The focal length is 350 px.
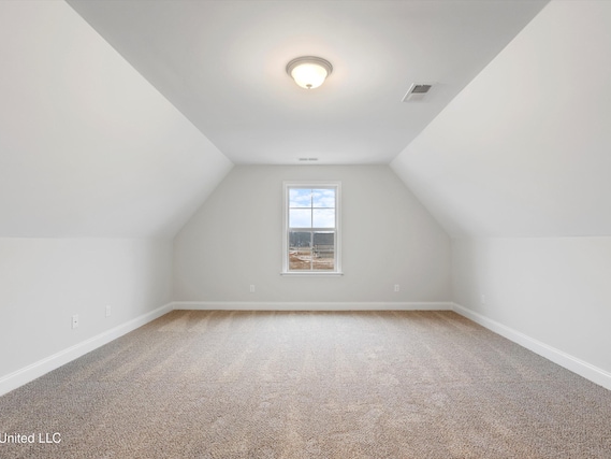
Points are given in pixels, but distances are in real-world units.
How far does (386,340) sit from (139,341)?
2.75 meters

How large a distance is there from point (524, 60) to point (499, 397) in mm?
2253

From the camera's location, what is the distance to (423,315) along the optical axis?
5108mm

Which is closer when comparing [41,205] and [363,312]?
[41,205]

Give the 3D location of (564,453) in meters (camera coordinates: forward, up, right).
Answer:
(1.81, -1.18, 1.37)

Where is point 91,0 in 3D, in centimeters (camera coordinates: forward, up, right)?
(178, 116, -108)

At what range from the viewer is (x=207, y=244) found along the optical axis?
5554 mm

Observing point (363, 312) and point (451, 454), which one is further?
point (363, 312)

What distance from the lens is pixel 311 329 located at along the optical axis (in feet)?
14.3

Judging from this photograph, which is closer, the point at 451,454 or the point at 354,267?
the point at 451,454

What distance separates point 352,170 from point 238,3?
12.8 feet

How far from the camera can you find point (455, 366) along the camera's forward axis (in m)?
3.07

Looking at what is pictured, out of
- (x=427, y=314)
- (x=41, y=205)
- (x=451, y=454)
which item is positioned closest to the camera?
(x=451, y=454)

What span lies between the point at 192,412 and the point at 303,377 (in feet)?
3.01

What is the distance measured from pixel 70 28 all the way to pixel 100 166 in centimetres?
118

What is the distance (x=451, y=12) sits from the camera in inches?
73.5

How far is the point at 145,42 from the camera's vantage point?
2.16m

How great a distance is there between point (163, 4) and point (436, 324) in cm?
445

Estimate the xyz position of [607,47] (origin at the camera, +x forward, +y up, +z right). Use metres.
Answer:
(1.66, 0.88, 1.47)

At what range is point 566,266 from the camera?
3084mm

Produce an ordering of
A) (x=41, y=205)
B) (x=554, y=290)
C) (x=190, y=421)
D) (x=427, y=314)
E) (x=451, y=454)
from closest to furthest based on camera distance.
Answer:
(x=451, y=454), (x=190, y=421), (x=41, y=205), (x=554, y=290), (x=427, y=314)

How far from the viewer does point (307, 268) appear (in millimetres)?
5656

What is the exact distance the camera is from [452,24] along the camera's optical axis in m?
1.97
